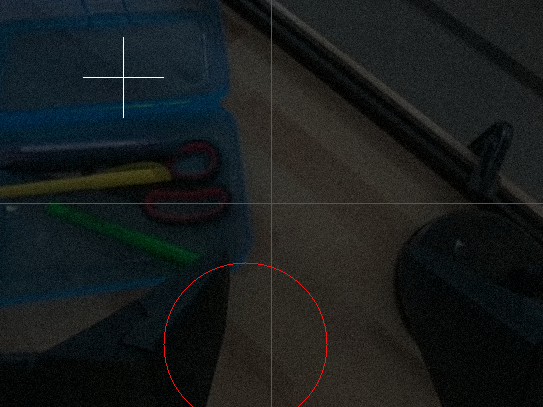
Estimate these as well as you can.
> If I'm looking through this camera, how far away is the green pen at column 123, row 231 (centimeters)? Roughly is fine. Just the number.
32
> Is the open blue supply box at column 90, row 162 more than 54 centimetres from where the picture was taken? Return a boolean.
False
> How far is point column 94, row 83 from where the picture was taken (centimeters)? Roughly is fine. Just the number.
38
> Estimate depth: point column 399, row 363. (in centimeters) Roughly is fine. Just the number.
31
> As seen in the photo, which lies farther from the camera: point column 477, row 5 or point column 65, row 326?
point column 477, row 5
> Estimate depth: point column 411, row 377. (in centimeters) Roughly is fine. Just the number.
31
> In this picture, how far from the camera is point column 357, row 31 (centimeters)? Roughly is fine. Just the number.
150
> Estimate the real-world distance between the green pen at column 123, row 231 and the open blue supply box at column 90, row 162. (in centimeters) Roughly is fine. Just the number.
7
